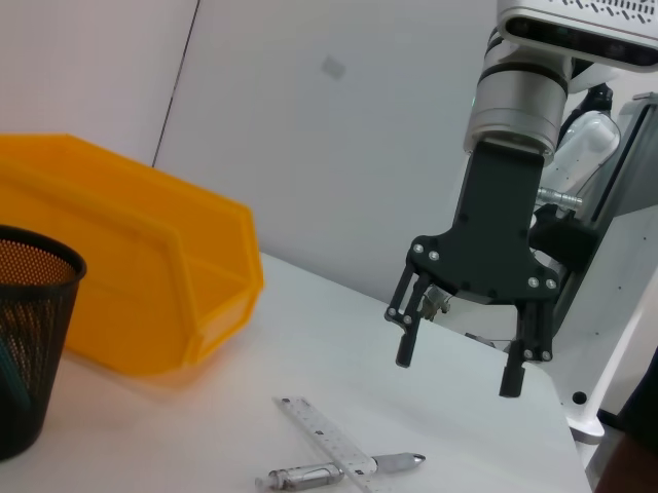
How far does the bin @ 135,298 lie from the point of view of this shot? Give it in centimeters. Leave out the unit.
42.9
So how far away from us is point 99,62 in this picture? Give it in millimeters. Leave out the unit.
671
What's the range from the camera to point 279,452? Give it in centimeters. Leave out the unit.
43.4
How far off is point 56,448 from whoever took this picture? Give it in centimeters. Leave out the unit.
36.1
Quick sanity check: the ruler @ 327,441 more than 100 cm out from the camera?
No
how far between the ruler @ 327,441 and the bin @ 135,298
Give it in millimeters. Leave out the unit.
172
